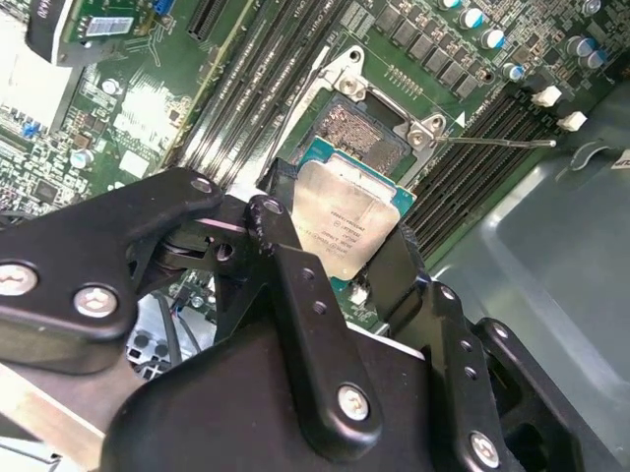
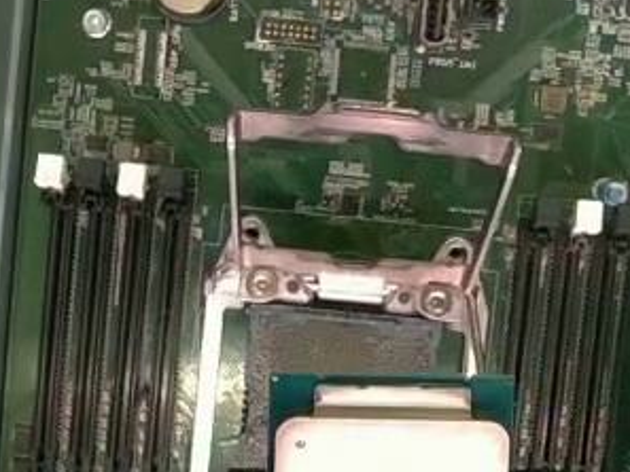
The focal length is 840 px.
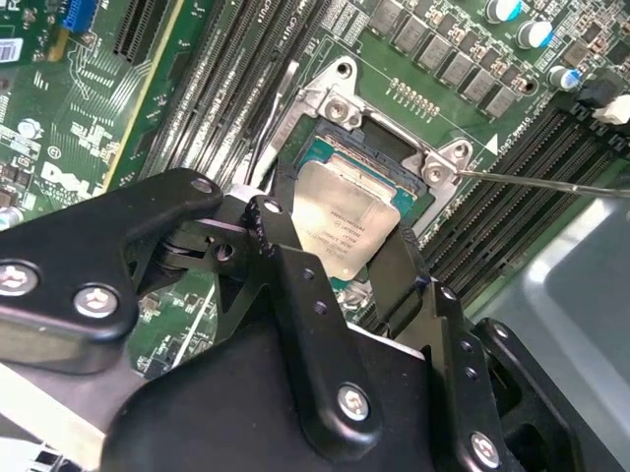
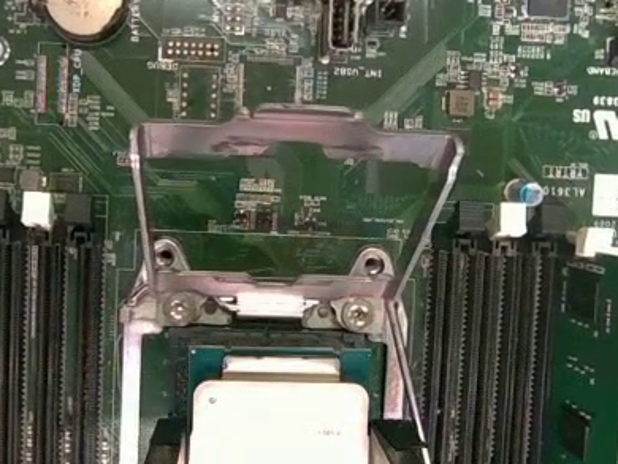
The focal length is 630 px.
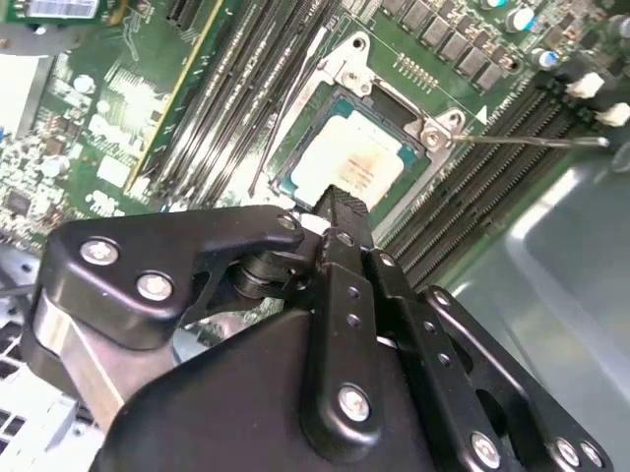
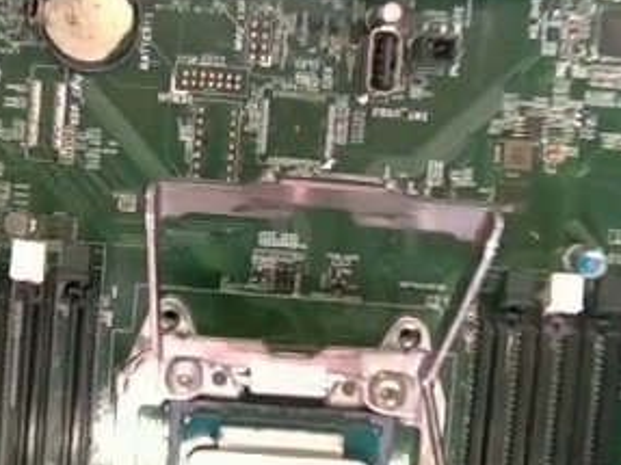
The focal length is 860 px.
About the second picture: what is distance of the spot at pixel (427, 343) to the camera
Approximately 0.228 m.

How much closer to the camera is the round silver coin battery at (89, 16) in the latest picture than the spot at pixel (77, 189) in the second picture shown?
0.029 m.

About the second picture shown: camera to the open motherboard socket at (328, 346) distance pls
Approximately 0.229 m.

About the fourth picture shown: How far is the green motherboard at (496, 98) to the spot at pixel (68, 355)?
Approximately 0.134 m.

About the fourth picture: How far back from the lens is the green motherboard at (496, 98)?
Approximately 0.173 m.

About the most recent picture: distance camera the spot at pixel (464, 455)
Approximately 0.206 m.

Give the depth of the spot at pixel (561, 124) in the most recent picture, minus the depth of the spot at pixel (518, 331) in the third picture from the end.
0.028 m.

